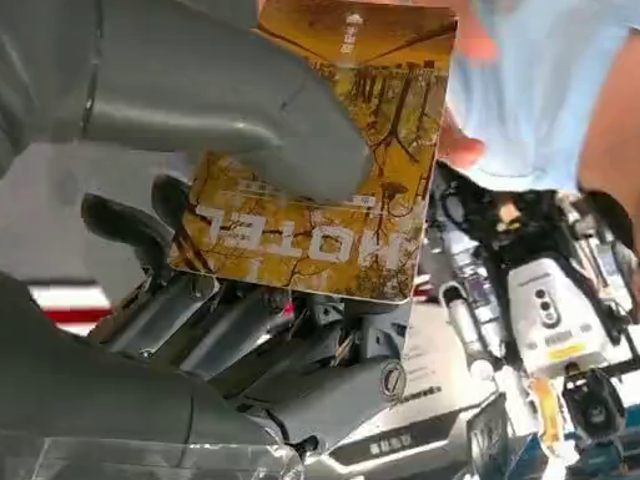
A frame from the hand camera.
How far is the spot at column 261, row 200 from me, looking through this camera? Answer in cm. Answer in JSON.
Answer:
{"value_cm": 12}
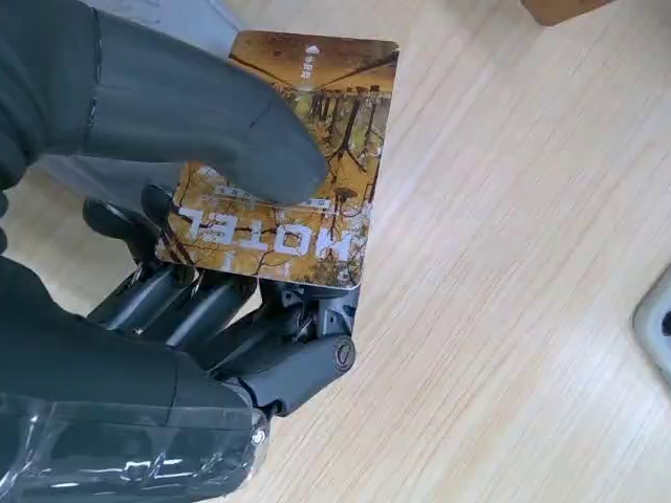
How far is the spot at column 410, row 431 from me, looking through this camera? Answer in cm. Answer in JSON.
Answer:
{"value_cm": 25}
